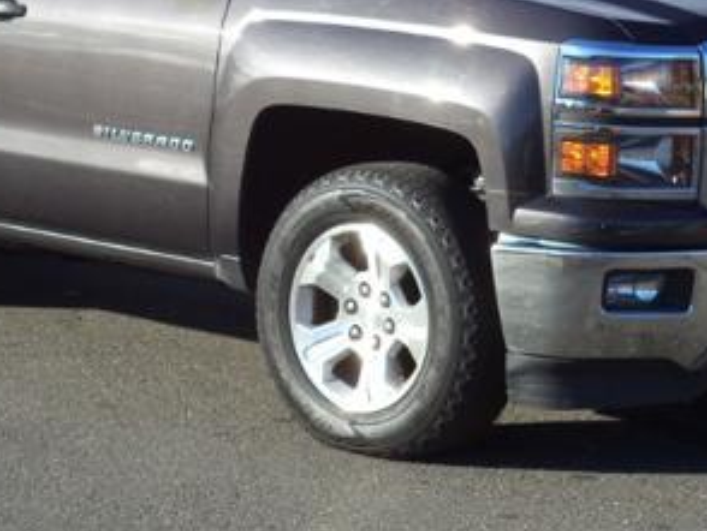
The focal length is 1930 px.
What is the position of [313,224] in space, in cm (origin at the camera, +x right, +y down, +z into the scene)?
(-11, -12, 555)

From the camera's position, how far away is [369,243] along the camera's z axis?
5484mm

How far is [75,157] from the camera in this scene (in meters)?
6.08

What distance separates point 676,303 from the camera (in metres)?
5.08

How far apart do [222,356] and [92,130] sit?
1099 mm

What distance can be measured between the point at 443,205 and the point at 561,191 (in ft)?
1.33

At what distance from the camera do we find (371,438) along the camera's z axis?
18.0 ft

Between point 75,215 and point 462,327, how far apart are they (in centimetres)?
153

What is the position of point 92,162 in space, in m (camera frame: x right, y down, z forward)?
(-0.82, -0.32, 6.03)

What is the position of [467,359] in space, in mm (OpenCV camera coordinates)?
(308, 253, 5283)

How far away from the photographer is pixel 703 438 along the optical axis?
5952mm

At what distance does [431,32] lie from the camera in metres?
5.25

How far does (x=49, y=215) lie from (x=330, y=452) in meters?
1.32

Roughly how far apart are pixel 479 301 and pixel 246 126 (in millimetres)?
915

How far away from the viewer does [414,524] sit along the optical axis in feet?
16.5

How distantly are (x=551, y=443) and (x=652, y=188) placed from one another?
107cm

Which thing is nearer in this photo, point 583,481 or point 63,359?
point 583,481

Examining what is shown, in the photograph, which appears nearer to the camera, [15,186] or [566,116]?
[566,116]

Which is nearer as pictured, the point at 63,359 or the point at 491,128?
the point at 491,128

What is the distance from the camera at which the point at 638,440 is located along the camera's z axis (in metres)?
5.89

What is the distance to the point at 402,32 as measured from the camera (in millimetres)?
5310
